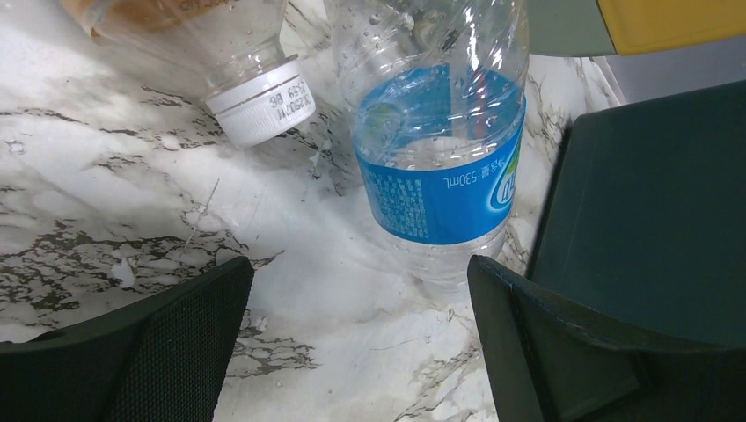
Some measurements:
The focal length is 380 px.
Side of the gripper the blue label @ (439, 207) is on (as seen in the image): right
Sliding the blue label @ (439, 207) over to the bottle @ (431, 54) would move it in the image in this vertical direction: up.
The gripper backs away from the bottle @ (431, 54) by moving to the left.
